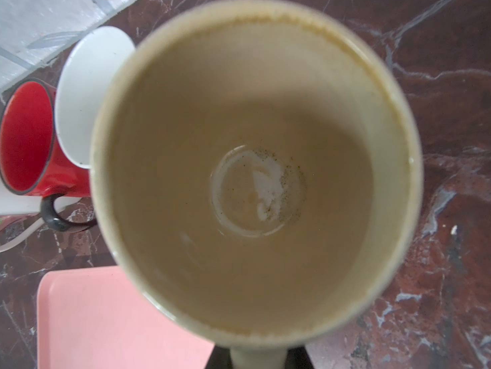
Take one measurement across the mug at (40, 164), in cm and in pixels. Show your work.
Real span ≈ 12.3 cm
Endpoints: (12, 94), (66, 230)
Span in the image = √((66 - 12)² + (230 - 94)²) = 146 px
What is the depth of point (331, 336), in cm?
16.6
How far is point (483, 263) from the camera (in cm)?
13.6
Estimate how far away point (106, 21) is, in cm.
28.7
